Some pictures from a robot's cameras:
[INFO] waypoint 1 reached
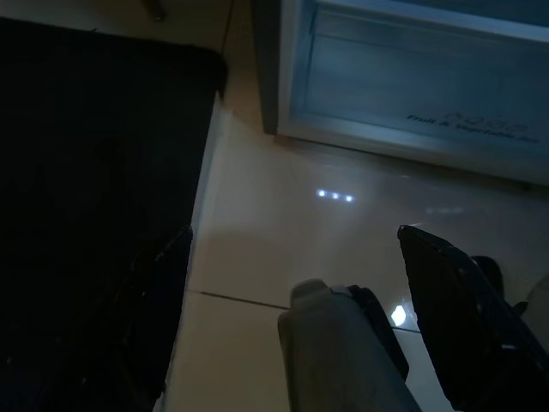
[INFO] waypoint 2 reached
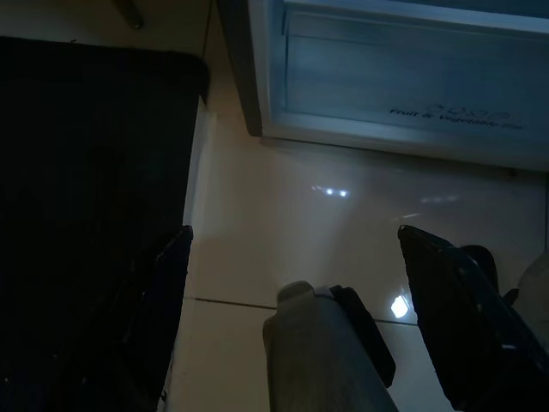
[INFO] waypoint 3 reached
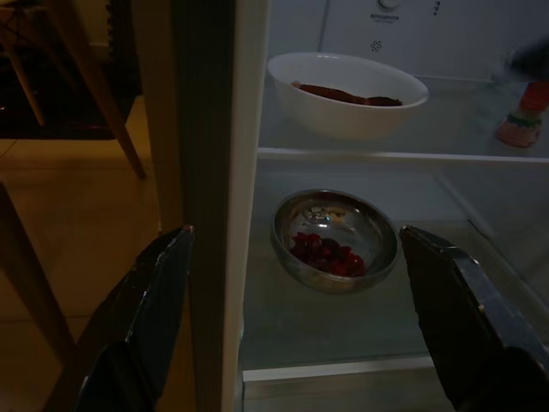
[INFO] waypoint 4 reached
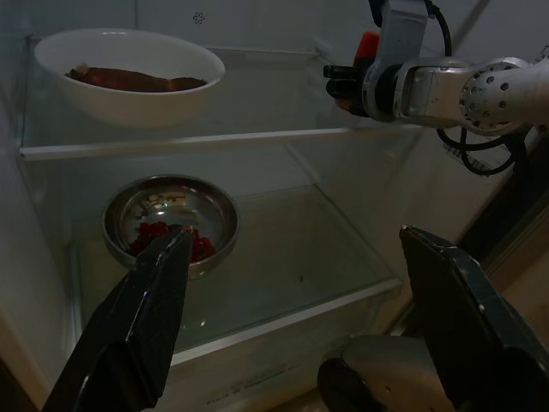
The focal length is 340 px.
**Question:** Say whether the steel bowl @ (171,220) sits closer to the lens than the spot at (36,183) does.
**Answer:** no

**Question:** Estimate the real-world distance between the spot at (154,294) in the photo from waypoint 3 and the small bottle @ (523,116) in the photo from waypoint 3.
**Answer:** about 48.9 centimetres

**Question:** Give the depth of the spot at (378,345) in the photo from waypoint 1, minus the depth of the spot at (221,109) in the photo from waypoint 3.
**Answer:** 3.5 centimetres

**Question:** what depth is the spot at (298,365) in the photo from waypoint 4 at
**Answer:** about 54.3 centimetres

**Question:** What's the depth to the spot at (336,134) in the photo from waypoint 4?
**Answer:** about 38.0 centimetres

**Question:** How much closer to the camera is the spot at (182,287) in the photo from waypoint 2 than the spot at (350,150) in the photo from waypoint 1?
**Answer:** 45.3 centimetres

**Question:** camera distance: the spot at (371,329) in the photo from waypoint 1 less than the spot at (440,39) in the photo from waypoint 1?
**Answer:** yes

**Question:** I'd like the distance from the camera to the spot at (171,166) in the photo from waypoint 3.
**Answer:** about 16.4 centimetres

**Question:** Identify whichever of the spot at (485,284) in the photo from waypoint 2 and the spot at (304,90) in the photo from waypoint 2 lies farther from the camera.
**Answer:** the spot at (304,90) in the photo from waypoint 2

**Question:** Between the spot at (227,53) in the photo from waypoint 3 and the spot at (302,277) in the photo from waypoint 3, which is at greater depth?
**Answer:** the spot at (302,277) in the photo from waypoint 3

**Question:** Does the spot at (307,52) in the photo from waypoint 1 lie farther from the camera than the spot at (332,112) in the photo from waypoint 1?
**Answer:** no

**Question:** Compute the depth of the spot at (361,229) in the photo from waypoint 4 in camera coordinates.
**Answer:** about 59.2 centimetres

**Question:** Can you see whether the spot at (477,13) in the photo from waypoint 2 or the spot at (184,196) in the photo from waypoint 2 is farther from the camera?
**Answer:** the spot at (184,196) in the photo from waypoint 2

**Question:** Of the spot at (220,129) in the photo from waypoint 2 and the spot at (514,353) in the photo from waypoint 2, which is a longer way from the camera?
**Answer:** the spot at (220,129) in the photo from waypoint 2

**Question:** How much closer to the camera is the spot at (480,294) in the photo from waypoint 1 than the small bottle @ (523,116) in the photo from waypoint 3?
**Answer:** 34.2 centimetres

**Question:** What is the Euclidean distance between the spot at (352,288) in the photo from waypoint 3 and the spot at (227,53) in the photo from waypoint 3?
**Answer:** about 34.2 centimetres

